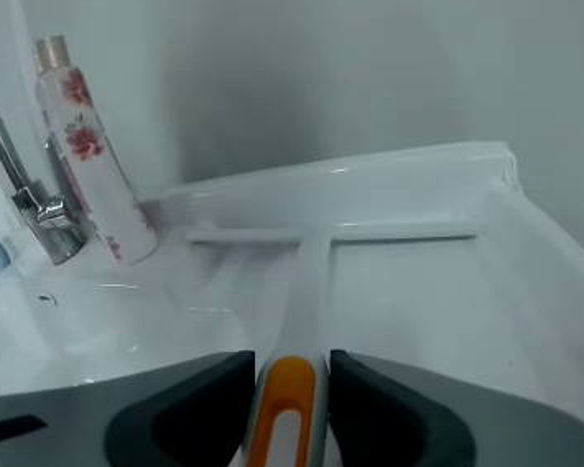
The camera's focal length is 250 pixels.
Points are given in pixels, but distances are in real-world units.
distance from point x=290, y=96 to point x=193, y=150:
17.7 cm
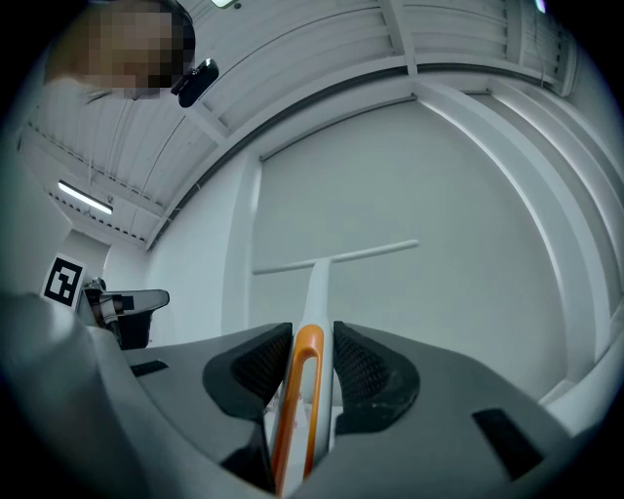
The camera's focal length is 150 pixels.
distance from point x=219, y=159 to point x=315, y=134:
115.9 cm
